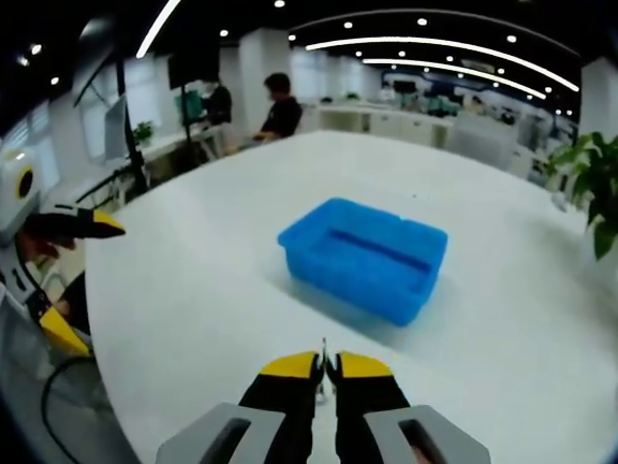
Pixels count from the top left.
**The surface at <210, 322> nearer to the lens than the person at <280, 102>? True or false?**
True

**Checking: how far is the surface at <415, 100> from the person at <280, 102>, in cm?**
~348.3cm

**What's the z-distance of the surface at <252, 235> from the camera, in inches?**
~13.8in

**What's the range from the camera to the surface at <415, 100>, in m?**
~3.697m

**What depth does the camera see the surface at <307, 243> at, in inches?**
~11.6in

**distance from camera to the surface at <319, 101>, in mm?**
~4404mm

